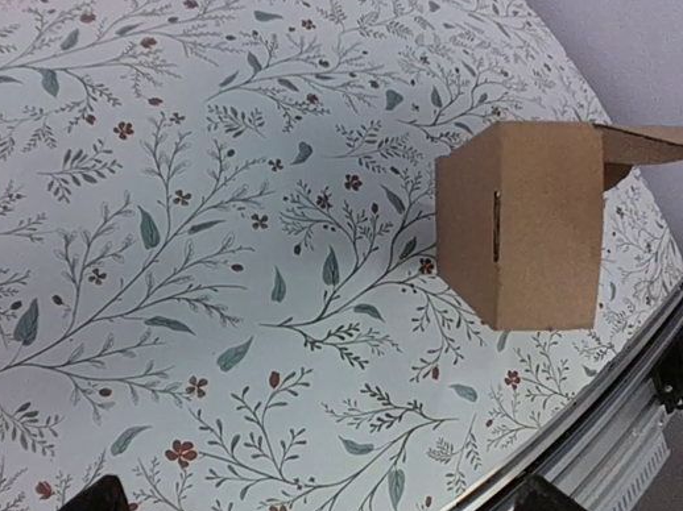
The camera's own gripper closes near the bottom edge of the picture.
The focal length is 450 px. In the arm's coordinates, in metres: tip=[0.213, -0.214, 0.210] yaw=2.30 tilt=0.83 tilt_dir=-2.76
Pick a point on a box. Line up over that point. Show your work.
Box: pixel (521, 225)
Going straight down, the gripper lands at: (212, 453)
Error right in the image ~ 0.100 m
Error up in the image ~ 0.098 m
Image right, in the arm's axes = (cos(yaw), sin(yaw)) = (cos(2.30), sin(2.30)) = (-0.666, 0.746)
Image up, in the arm's axes = (-sin(yaw), cos(yaw)) = (-0.746, -0.666)
Move = error right * image right + error up * image up = 0.100 * (-0.666, 0.746) + 0.098 * (-0.746, -0.666) = (-0.140, 0.009) m
Goal = tip + move = (0.213, -0.214) + (-0.140, 0.009) = (0.073, -0.205) m
Length of the move = sqrt((-0.140)**2 + 0.009**2) = 0.140 m
Lined up already (within 0.02 m)? 0.140 >= 0.02, so no
